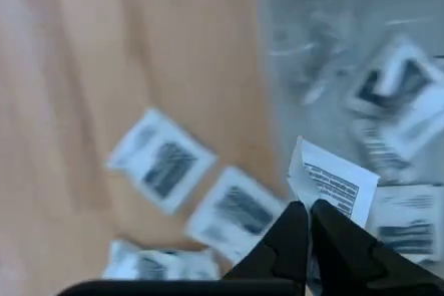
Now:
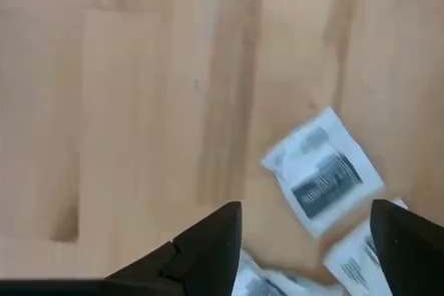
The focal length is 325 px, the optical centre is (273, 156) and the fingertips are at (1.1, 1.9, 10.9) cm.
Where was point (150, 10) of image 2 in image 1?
out of view
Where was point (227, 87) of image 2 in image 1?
[66, 113]
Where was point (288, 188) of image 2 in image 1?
[138, 181]
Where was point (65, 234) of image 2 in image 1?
out of view
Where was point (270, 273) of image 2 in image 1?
[147, 252]
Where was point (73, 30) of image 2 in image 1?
out of view
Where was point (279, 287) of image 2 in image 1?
[156, 261]
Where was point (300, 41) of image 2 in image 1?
[109, 61]
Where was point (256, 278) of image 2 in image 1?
[139, 259]
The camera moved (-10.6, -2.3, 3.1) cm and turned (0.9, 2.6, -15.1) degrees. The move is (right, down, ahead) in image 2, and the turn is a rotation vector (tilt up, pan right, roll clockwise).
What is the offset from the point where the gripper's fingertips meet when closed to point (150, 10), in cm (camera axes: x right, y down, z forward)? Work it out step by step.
Match in image 1: out of view, so can't triangulate
Depth ≈ 16.5 cm
Right of the camera = (x − centre x) × depth ÷ focal length = (150 − 273) × 16.5 ÷ 325 = -6.2 cm
Down from the camera = (y − centre y) × depth ÷ focal length = (10 − 156) × 16.5 ÷ 325 = -7.4 cm
From the fingertips = (right, down, depth) − fingertips = (-6.2, -7.4, 16.5) − (1.1, 1.9, 10.9) = (-7.3, -9.3, 5.6) cm
If I closed now, would that point be between the fingertips? no
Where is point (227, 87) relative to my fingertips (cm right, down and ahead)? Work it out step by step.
Match in image 1: (66, 113)
Lens distortion: small
Without the rotation = (66, 113) rotated by (-0.9, -2.6, 15.1) degrees = (64, 61)
Disparity in x = 64 − 227 = -163 px
Pixels from centre = 64 − 273 = -209 px
Depth = (focal length × move right − pixels from centre × move ahead) ÷ disparity = (325 × (-10.6) − (-209) × 3.1) ÷ (-163) = (-3445 − (-647.9)) ÷ (-163) = -2797.1 ÷ (-163) = 17.2 cm
Right of the camera = (x − centre x) × depth ÷ focal length = (227 − 273) × 17.2 ÷ 325 = -2.4 cm
Down from the camera = (y − centre y) × depth ÷ focal length = (87 − 156) × 17.2 ÷ 325 = -3.7 cm
From the fingertips = (right, down, depth) − fingertips = (-2.4, -3.7, 17.2) − (1.1, 1.9, 10.9) = (-3.5, -5.6, 6.3) cm
If I closed now, would that point be between the fingertips? no
